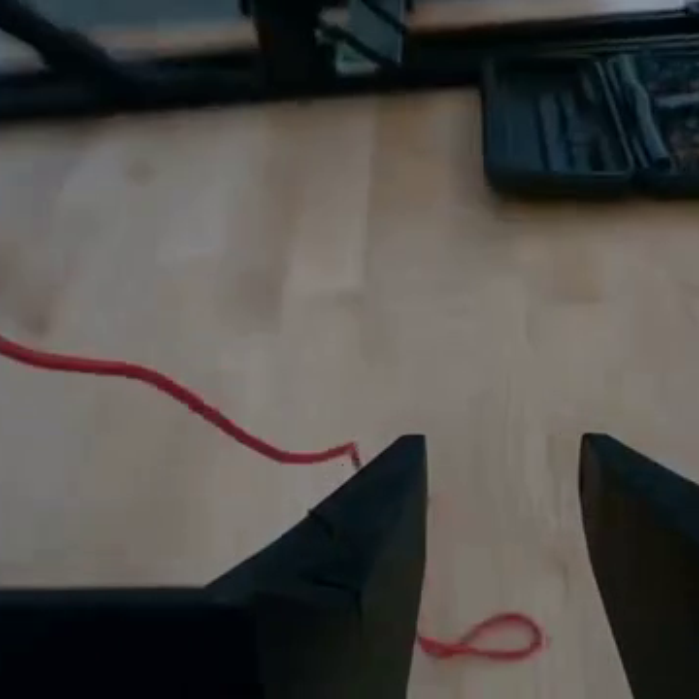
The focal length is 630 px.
To reach the black tool case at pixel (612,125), the hand has to go right.
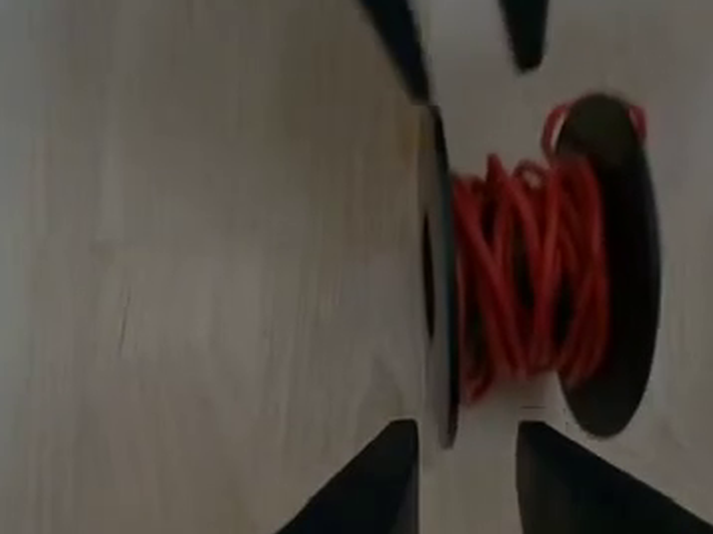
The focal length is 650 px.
To reach the dark round disc at pixel (598,136), the hand has to go right.
